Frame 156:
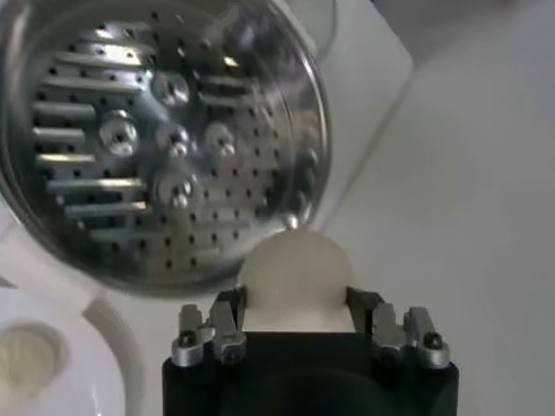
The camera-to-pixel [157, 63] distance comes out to 37 cm.
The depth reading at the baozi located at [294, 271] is 23 cm.
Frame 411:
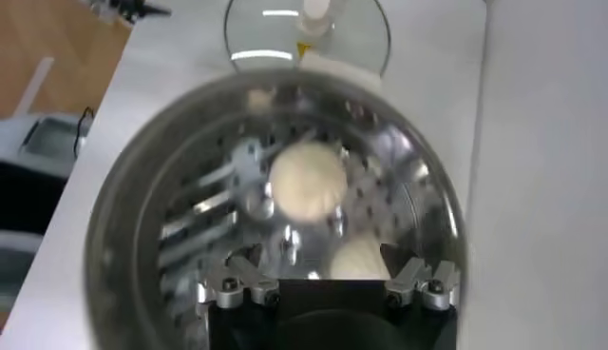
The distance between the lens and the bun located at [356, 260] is 29 cm.
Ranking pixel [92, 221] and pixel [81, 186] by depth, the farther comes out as pixel [81, 186].
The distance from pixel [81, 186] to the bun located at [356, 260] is 40 cm.
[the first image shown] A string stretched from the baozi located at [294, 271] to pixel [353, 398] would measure 11 cm.
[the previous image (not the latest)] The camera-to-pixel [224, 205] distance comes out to 40 cm.
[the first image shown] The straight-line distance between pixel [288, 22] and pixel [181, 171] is 18 cm.
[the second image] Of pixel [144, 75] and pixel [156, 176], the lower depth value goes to pixel [156, 176].
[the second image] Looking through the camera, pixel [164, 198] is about 30 cm away.
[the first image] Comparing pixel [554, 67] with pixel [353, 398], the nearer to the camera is pixel [353, 398].
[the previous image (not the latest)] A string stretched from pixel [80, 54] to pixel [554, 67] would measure 57 cm.
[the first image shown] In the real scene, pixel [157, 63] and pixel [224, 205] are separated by 16 cm, point to point.
